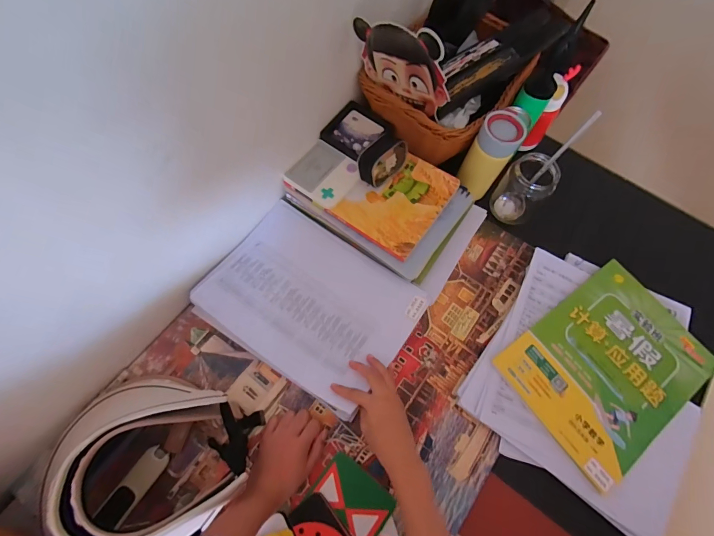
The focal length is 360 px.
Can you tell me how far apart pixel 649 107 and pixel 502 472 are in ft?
4.600

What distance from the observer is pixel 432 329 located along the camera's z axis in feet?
1.848

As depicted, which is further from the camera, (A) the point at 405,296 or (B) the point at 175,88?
(A) the point at 405,296

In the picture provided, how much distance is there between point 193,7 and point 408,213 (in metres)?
0.361

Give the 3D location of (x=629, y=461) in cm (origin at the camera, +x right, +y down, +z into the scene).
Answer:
(35.8, 25.4, 47.3)

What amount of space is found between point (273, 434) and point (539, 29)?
2.527ft

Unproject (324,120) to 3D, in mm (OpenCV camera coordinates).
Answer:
(-53, -241, 590)

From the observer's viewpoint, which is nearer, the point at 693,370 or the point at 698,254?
the point at 693,370

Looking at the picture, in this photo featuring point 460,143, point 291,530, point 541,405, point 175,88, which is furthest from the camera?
point 460,143

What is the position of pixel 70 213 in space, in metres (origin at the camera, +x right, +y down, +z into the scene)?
(-0.276, -0.053, 0.347)

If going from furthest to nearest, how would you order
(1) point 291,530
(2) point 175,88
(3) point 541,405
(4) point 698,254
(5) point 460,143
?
(4) point 698,254 → (5) point 460,143 → (3) point 541,405 → (1) point 291,530 → (2) point 175,88

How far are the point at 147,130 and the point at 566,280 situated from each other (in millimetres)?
622

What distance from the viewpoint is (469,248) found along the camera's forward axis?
61.6 cm

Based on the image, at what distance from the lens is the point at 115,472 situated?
18.05 inches

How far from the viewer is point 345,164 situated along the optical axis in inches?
22.80

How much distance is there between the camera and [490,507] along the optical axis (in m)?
0.502

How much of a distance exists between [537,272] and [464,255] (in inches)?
4.65

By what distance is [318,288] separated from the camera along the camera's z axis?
1.834ft

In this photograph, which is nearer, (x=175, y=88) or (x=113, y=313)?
(x=175, y=88)

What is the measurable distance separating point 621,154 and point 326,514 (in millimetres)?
1550

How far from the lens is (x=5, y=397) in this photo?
1.269 ft

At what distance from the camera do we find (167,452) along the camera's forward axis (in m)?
0.474

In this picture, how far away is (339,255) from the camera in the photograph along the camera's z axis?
580mm
